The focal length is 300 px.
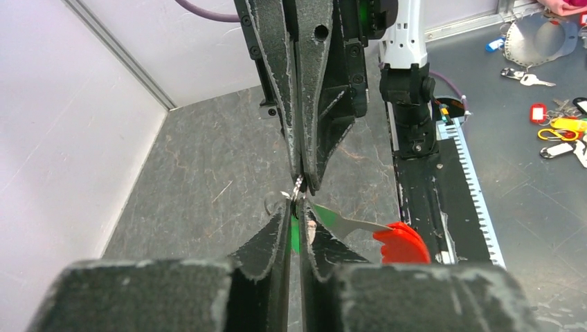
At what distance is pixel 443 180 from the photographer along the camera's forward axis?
52.4 cm

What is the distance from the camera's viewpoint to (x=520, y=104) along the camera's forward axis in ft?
1.824

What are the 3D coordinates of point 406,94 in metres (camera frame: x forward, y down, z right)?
(0.514, -0.125, 0.187)

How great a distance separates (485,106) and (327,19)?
555 millimetres

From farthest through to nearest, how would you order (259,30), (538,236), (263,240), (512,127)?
(512,127)
(538,236)
(259,30)
(263,240)

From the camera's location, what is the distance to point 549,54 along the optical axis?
23.39 inches

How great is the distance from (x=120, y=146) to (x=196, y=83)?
0.306 m

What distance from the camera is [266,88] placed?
0.213m

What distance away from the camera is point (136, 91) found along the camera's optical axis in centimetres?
93.8

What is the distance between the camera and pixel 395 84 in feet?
1.691

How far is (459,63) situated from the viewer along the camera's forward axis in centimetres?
67.1

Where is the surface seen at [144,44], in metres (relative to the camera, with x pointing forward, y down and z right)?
(0.872, -0.360, -0.452)

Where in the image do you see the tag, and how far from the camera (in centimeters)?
(538, 113), 52.6 centimeters

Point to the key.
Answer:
(295,235)

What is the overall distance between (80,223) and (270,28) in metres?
0.793

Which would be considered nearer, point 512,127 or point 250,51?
point 250,51

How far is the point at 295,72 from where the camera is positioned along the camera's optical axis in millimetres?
157

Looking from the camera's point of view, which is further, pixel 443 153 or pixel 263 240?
pixel 443 153

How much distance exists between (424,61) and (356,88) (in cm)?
36.7
